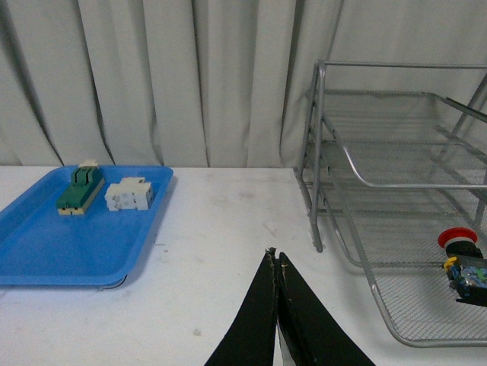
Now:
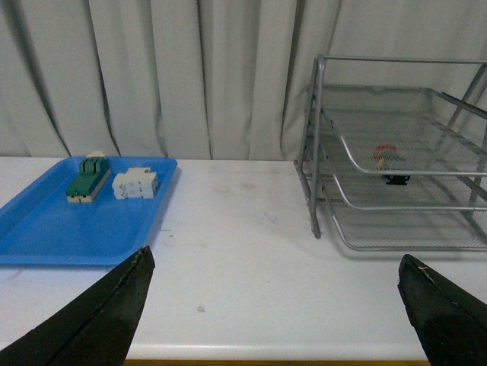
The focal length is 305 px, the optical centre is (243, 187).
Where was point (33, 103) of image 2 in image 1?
[22, 110]
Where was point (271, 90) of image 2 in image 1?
[269, 96]
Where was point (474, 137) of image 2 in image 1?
[481, 145]
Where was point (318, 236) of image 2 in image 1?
[320, 250]
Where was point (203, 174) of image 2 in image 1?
[200, 183]
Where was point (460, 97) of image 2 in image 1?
[466, 103]
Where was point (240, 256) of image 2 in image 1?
[238, 273]
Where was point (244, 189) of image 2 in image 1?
[242, 199]
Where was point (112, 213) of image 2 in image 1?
[105, 226]
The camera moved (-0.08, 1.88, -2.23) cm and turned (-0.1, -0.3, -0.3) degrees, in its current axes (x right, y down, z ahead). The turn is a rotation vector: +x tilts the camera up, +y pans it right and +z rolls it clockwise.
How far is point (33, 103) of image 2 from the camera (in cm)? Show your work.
In image 1: (22, 110)
Lens distortion: small
Corrected for the turn = (22, 110) rotated by (0.1, 0.3, 0.3) degrees = (25, 109)
Parallax in x = 25 - 33 = -8 px, too small to triangulate
Depth by eye ~ 64.5 cm
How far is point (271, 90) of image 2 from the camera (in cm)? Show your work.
In image 1: (269, 96)
Lens distortion: small
Corrected for the turn = (269, 96) rotated by (0.1, 0.3, 0.3) degrees = (271, 96)
Parallax in y = 96 - 90 = 6 px, too small to triangulate
Depth by eye ~ 63.6 cm
